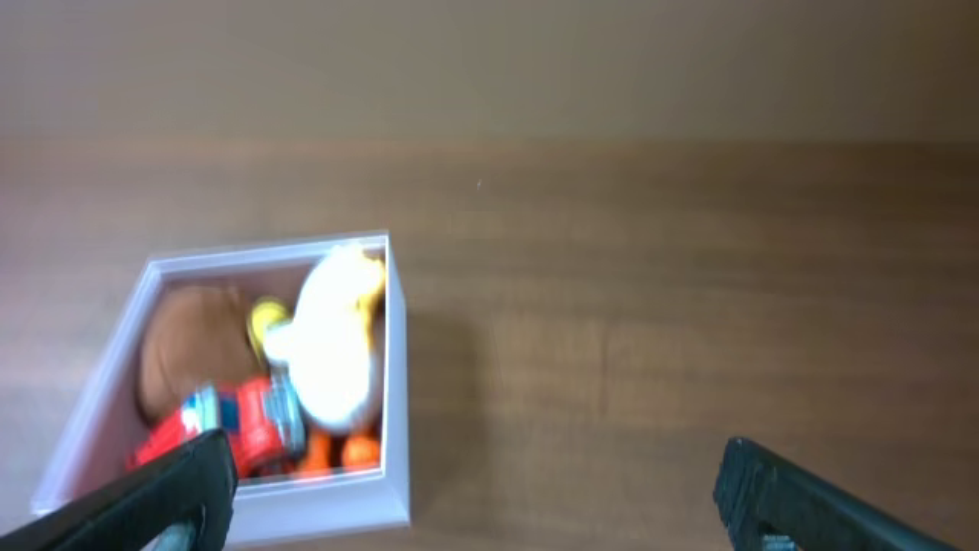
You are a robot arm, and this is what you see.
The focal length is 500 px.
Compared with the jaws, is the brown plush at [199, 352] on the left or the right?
left
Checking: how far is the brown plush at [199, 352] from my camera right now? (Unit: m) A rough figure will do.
0.35 m
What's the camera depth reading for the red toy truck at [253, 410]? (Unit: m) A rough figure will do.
0.32 m
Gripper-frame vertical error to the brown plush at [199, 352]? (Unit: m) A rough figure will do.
down by 0.12 m
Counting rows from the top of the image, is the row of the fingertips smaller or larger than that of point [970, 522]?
smaller
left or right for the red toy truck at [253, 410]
left
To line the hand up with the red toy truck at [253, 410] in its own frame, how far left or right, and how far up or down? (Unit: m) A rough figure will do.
left by 0.15 m / down by 0.14 m
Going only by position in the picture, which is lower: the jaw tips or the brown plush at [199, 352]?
the jaw tips
